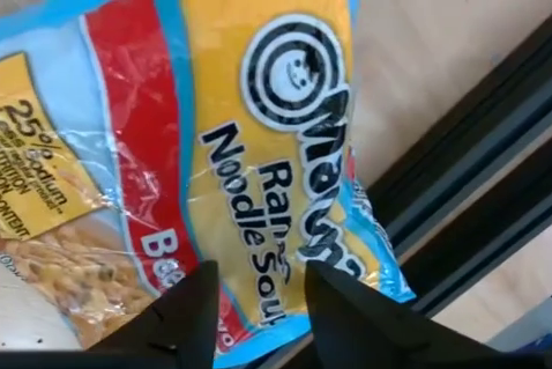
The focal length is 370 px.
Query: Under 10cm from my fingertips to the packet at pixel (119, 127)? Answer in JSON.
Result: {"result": true}
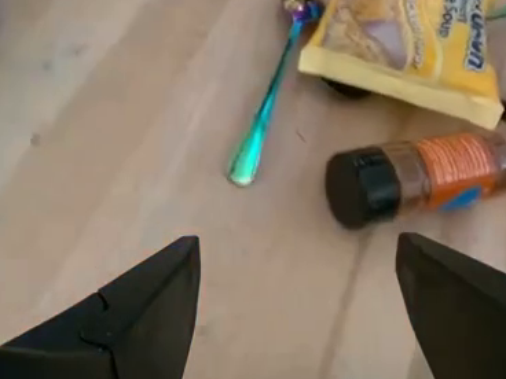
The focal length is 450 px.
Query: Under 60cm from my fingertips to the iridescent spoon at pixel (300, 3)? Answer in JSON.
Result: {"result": true}
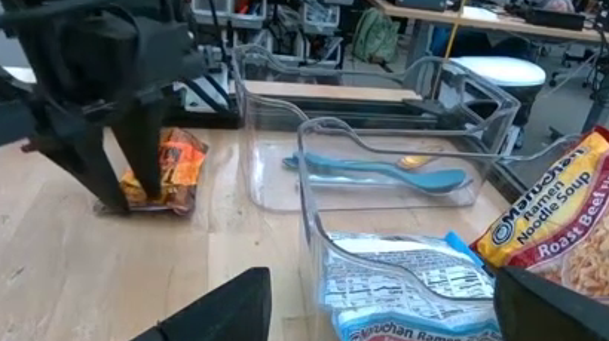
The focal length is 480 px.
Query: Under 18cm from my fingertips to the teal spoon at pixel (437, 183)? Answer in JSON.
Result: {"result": false}
